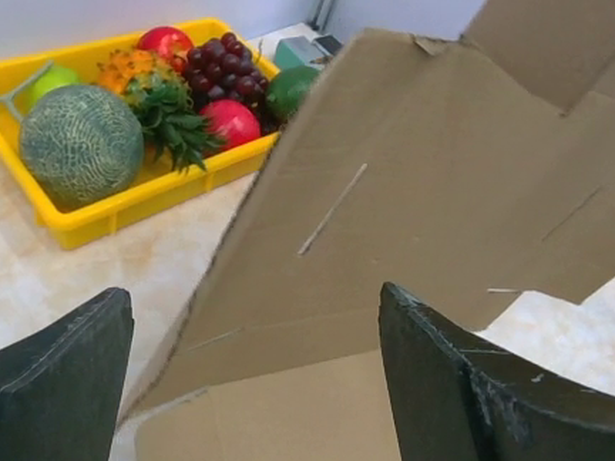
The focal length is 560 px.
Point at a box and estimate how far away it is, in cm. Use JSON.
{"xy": [518, 157], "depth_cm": 29.5}
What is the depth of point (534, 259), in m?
0.43
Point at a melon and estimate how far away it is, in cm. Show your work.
Pixel: (81, 138)
Opposite edges: (44, 94), (119, 191)
Apparent span = sqrt((119 - 44)**2 + (191 - 94)**2) = 123 px
Actual span ~ 11.3 cm
Depth = focal length * actual span / apparent span = 560 * 11.3 / 123 = 51.4 cm
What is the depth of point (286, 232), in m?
0.25
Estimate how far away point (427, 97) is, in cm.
22.1
